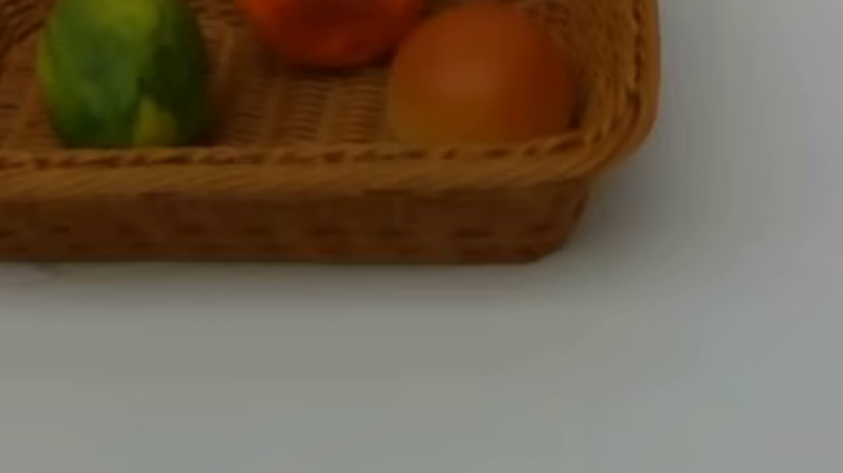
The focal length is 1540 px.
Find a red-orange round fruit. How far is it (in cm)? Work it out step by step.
Location: (481, 75)
Edge pixels: (391, 71), (571, 71)
Size in the image = 571 - 391 = 180 px
Physical size ≈ 6.4 cm
Depth = focal length × physical size / size in the image = 1540 × 6.4 / 180 = 54.8 cm
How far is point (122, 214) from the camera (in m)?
0.52
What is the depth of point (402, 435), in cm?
49.3
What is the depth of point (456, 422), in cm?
49.5
